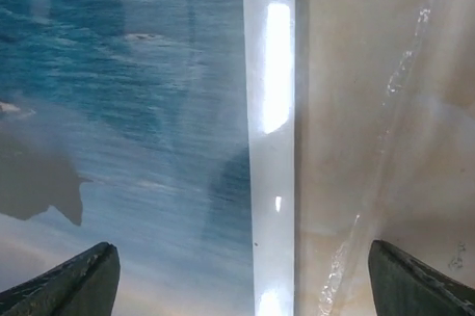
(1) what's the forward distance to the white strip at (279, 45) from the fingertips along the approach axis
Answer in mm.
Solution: Roughly 38 millimetres
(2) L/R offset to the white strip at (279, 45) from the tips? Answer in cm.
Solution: Right: 1.1 centimetres
